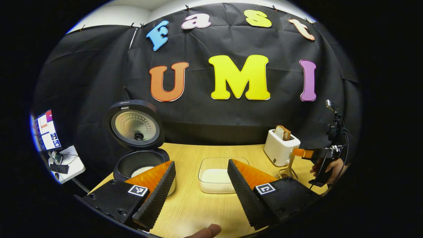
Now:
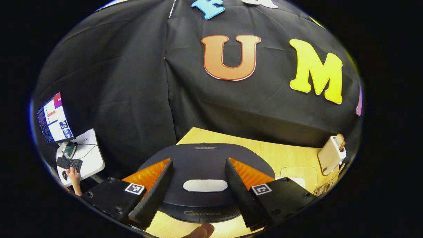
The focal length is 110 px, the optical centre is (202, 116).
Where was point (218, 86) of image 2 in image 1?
[161, 107]
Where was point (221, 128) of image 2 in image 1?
[168, 139]
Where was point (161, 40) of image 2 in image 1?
[122, 71]
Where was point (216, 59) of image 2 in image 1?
[158, 86]
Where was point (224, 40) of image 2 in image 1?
[163, 70]
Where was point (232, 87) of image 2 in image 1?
[170, 106]
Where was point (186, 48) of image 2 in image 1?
[139, 79]
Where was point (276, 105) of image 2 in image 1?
[204, 114]
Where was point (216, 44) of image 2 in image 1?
[158, 74]
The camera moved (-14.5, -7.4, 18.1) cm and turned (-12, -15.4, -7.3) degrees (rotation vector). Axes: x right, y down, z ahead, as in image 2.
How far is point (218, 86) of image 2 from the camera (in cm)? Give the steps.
Same point in image 1: (161, 107)
Lens distortion: too large to triangulate
Depth ≈ 52.5 cm
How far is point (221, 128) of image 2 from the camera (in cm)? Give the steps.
Same point in image 1: (168, 139)
Lens distortion: too large to triangulate
Depth ≈ 62.9 cm
